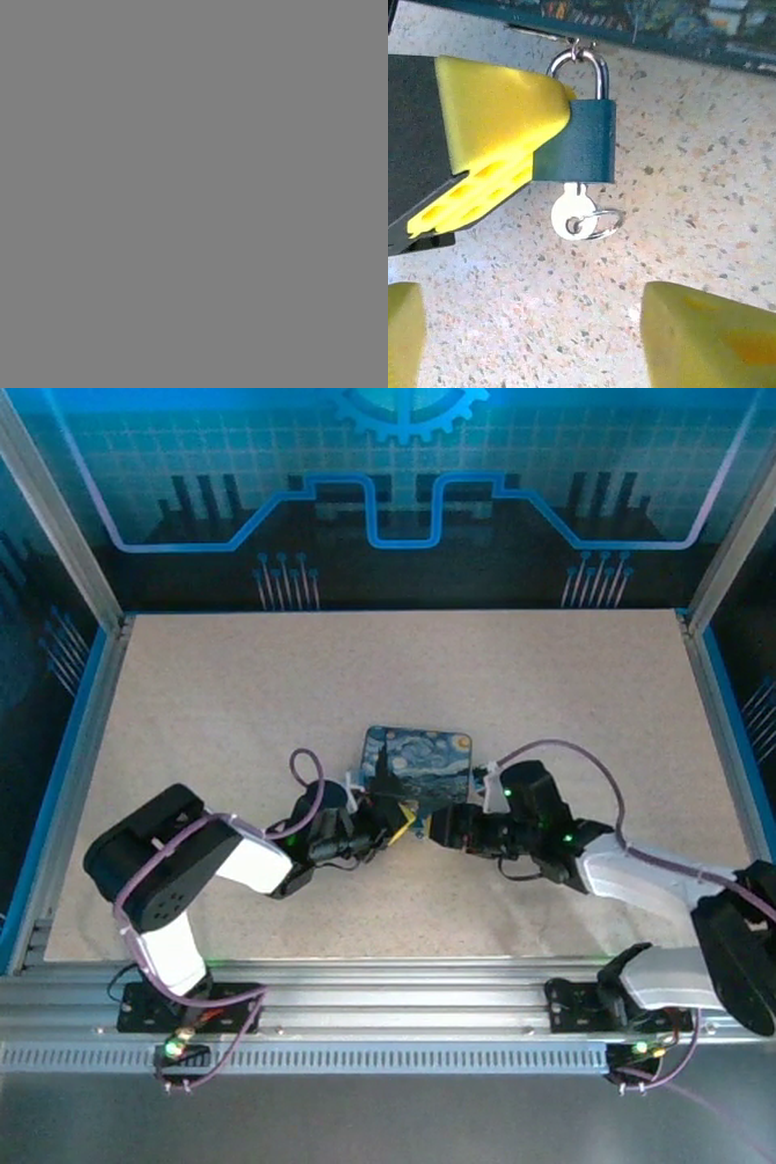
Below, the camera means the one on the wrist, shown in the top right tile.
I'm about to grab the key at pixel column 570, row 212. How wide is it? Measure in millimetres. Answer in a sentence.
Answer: Width-wise, the key at pixel column 570, row 212 comes in at 13 millimetres.
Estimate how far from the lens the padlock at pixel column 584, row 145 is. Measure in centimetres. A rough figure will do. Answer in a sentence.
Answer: From the lens, the padlock at pixel column 584, row 145 is about 13 centimetres away.
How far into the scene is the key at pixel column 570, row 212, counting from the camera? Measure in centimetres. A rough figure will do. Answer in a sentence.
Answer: In this image, the depth of the key at pixel column 570, row 212 is roughly 14 centimetres.
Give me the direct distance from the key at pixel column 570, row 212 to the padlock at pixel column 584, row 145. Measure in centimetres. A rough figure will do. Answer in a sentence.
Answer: The 3D distance between the key at pixel column 570, row 212 and the padlock at pixel column 584, row 145 comes to 2 centimetres.
